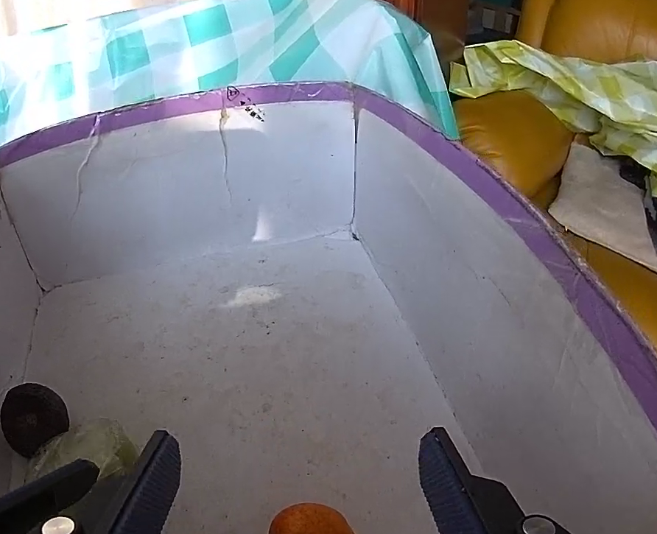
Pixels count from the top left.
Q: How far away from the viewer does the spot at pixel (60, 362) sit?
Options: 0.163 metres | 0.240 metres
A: 0.240 metres
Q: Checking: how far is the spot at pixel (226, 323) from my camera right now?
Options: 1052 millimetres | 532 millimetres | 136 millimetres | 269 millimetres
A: 269 millimetres
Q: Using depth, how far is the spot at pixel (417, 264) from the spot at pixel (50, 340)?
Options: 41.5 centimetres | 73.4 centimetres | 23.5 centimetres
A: 23.5 centimetres
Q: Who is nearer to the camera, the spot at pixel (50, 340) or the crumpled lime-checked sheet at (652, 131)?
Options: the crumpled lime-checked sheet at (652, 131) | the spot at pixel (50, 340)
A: the spot at pixel (50, 340)
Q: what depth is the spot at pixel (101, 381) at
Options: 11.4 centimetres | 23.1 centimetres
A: 23.1 centimetres
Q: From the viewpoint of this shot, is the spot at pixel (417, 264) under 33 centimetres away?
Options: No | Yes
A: Yes
